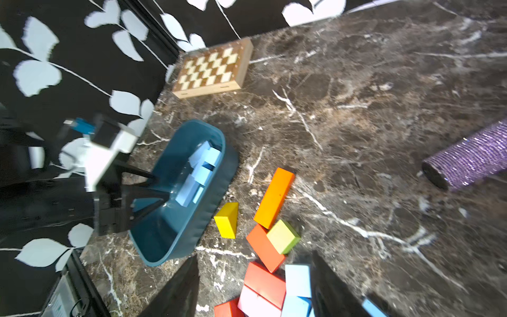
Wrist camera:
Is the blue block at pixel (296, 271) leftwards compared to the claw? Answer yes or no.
No
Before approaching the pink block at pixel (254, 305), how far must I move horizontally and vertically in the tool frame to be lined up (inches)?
Right: 0.1 inches; down: 7.0 inches
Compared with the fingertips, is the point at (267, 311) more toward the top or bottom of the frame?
Bottom
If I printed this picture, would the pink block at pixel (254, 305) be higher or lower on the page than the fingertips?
Lower
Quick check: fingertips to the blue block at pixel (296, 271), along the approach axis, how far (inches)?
Roughly 3.0 inches
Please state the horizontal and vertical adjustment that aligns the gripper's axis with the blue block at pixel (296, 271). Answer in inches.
Right: 2.1 inches; down: 4.7 inches
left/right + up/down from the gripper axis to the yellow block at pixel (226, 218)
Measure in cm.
Left: 4.3 centimetres; down: 11.9 centimetres
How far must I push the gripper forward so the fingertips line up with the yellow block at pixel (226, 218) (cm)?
Roughly 16.0 centimetres
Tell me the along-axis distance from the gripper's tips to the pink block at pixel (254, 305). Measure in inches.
Roughly 2.8 inches
